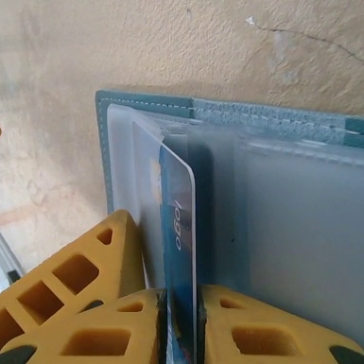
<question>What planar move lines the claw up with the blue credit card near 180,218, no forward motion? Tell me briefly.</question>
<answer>The move is 0.0 inches to the left and 0.9 inches up.</answer>
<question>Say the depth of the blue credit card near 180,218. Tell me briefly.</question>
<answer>Its depth is about 3.5 inches.</answer>
